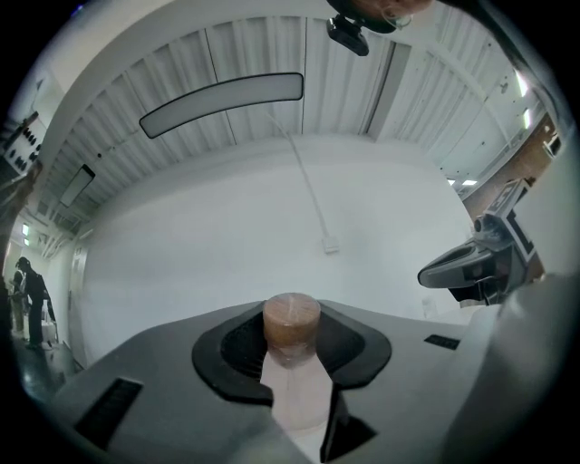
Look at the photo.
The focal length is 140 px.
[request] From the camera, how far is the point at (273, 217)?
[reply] Approximately 0.886 metres.
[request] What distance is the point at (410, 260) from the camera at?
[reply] Approximately 0.758 metres.
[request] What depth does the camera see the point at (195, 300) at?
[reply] Approximately 0.668 metres.
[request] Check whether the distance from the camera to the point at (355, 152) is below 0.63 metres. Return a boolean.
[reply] False
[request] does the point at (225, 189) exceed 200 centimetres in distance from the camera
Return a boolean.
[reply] False
